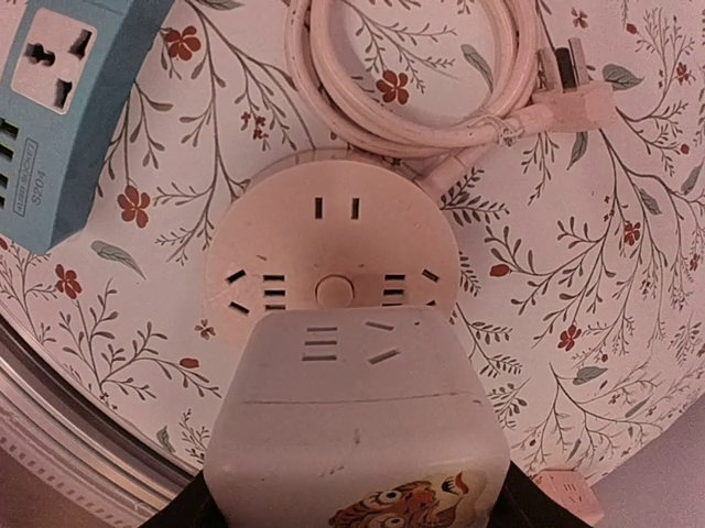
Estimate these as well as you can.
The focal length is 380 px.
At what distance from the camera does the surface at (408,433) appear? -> Looks like 5.8 cm.
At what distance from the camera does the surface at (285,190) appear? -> Looks like 12.4 cm.
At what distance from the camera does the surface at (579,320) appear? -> Looks like 20.1 cm.
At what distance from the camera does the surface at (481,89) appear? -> Looks like 14.3 cm.
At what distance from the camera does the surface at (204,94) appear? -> Looks like 13.2 cm.
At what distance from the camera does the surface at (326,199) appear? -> Looks like 12.7 cm.
